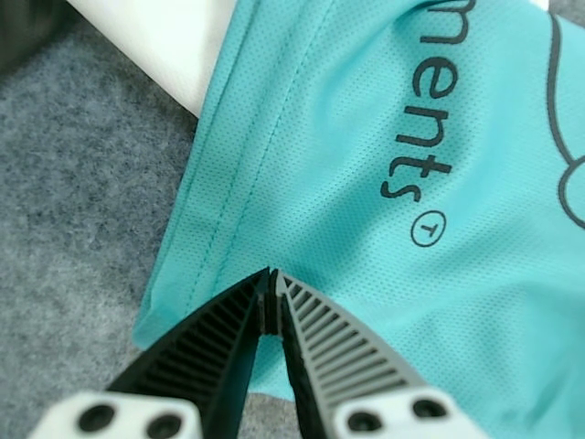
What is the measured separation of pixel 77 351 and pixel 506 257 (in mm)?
140

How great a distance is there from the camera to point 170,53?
0.402 feet

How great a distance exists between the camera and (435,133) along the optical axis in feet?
0.402

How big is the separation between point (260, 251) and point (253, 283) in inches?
0.62

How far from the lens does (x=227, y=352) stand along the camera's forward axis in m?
0.091

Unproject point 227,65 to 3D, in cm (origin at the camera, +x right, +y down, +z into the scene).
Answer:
(-1.6, -4.2, 11.5)

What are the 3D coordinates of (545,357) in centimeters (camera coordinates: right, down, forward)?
(8.6, 4.7, 13.8)

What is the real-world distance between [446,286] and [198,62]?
0.101 meters

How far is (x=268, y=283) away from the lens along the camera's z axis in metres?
0.119

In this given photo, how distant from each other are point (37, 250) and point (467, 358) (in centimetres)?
14.2

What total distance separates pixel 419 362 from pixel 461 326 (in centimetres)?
1.8

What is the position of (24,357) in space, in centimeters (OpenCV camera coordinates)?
(-8.4, 4.6, 13.5)

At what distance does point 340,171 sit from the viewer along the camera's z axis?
127 millimetres

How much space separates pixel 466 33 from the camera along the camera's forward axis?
0.389 feet

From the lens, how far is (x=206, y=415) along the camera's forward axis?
0.246ft

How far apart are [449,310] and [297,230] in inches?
2.20

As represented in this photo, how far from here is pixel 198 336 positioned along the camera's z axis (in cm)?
9.3

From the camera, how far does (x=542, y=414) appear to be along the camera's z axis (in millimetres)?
139
